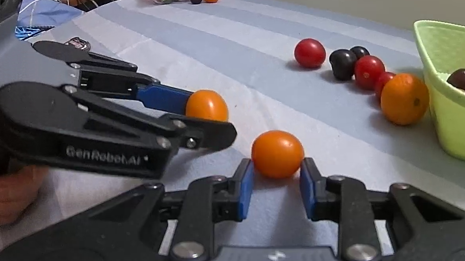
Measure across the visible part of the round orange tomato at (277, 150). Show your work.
Physical size ≈ 2.7 cm
Opposite edges: (266, 177), (286, 131)
Size in pixels = √((286 − 266)² + (177 − 131)²) = 50 px
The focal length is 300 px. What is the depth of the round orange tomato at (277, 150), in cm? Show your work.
Depth = focal length × physical size / size in pixels = 300 × 2.7 / 50 = 16.2 cm
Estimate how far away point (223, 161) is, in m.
0.186
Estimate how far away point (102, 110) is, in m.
0.127
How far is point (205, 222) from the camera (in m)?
0.073
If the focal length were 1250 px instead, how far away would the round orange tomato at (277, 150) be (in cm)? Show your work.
Depth = focal length × physical size / size in pixels = 1250 × 2.7 / 50 = 67.5 cm
